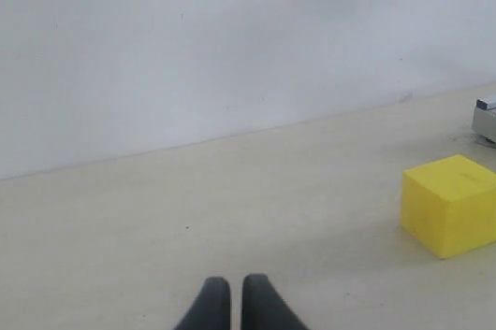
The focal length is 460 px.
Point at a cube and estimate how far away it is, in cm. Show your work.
Location: (455, 200)
Edges: (442, 159), (469, 248)
Size in pixels = sqrt((469 - 442)^2 + (248 - 159)^2) = 93 px
Actual size: about 8.2 cm
Depth = focal length * actual size / size in pixels = 460 * 8.2 / 93 = 40.6 cm
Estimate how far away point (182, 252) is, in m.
0.447
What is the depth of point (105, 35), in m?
0.569
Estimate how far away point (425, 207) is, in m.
0.400
